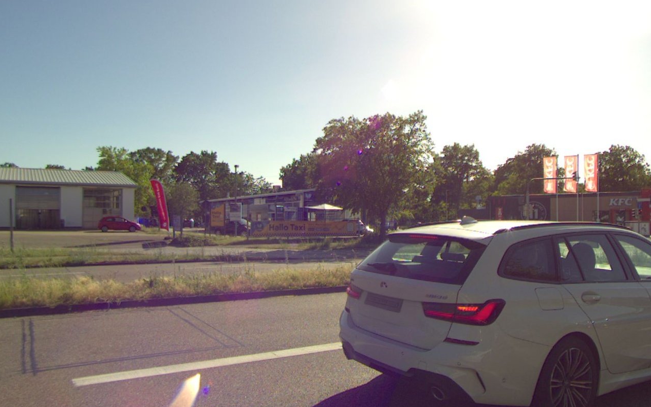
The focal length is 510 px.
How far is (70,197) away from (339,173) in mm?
34276

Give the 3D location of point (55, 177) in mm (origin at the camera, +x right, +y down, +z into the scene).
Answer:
(-27571, -2621, 51065)

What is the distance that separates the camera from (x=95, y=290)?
8.02m

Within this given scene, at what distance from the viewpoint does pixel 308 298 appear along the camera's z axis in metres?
8.75

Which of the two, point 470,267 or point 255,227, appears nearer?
point 470,267

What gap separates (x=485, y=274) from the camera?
3501 mm

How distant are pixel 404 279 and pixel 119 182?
54892mm

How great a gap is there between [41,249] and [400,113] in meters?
22.5

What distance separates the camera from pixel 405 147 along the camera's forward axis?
32189 mm

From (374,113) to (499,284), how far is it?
1259 inches

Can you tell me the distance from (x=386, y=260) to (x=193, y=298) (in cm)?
552

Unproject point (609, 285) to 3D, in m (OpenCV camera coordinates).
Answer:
(2.22, 0.62, 4.00)

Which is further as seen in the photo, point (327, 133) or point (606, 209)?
point (606, 209)

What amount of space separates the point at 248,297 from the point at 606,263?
5866 millimetres

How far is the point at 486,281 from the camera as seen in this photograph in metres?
3.48

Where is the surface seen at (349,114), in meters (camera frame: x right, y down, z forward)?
(1.60, -5.72, 34.10)

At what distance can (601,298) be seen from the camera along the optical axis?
3.91 m

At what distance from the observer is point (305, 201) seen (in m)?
46.2

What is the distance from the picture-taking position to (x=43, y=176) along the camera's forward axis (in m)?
50.6

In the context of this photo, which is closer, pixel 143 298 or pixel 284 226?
pixel 143 298

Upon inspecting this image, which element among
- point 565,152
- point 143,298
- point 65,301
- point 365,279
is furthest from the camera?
point 565,152

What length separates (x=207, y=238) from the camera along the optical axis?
102ft

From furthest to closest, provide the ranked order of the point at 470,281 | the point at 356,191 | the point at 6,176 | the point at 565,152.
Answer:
1. the point at 565,152
2. the point at 6,176
3. the point at 356,191
4. the point at 470,281
